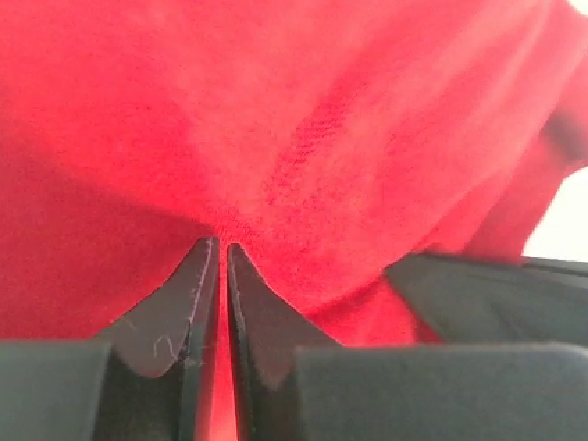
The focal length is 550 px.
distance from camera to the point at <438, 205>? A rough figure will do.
Its depth is about 8 inches.
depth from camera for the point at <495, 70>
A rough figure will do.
Approximately 7 inches.
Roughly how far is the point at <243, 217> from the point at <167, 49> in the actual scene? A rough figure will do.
My estimate is 2 inches.
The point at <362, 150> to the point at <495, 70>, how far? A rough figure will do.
The distance is about 2 inches.
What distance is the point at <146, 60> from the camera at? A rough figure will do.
It's 5 inches away.
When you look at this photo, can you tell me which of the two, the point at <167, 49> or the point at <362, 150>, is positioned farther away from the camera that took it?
Looks like the point at <362, 150>.
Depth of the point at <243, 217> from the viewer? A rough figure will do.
About 6 inches from the camera.
